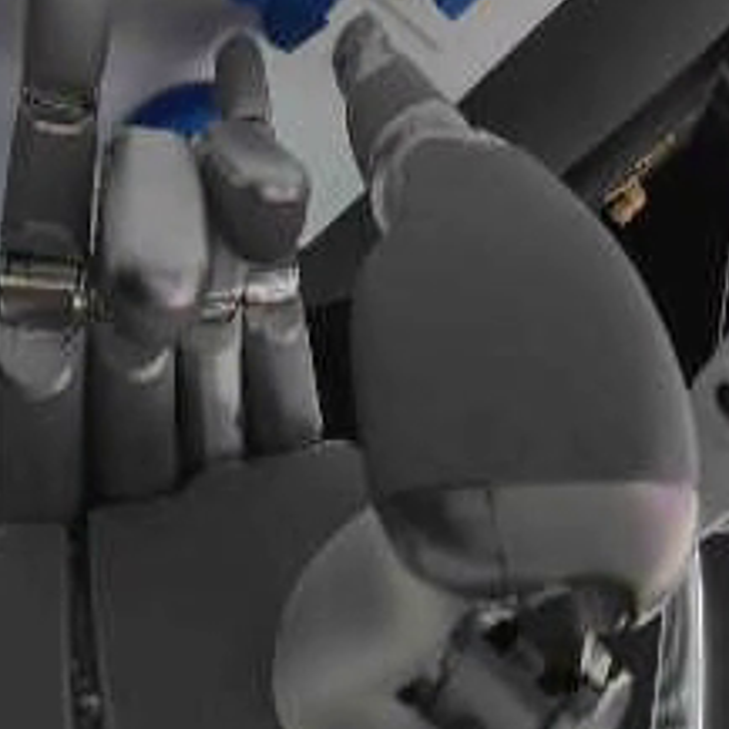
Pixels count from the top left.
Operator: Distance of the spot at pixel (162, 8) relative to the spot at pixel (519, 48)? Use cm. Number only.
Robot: 20.0
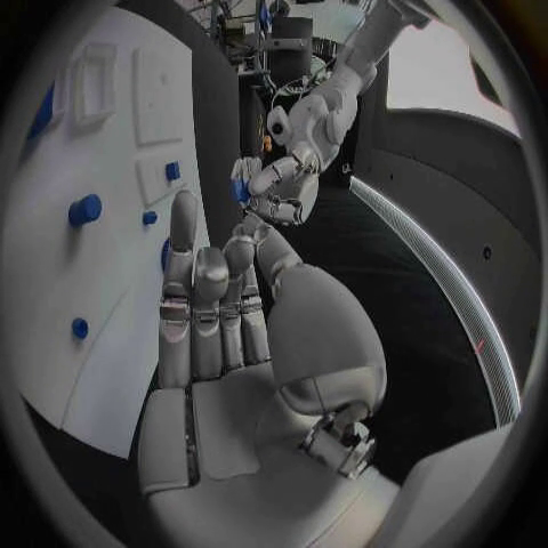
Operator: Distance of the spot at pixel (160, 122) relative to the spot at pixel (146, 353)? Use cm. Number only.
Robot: 26.6
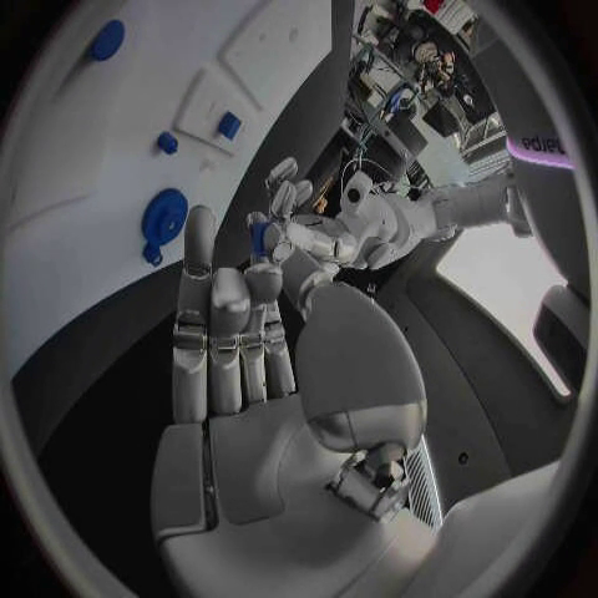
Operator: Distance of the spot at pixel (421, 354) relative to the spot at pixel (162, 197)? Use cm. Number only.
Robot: 232.9
